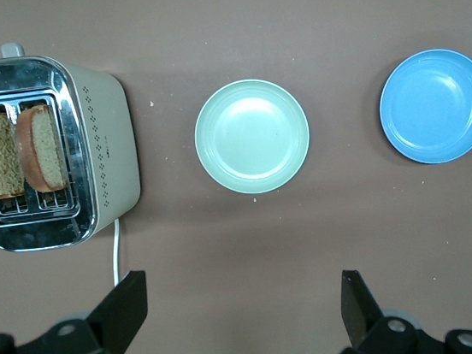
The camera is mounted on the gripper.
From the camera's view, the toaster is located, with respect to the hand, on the left.
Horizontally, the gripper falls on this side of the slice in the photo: right
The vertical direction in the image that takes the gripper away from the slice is down.
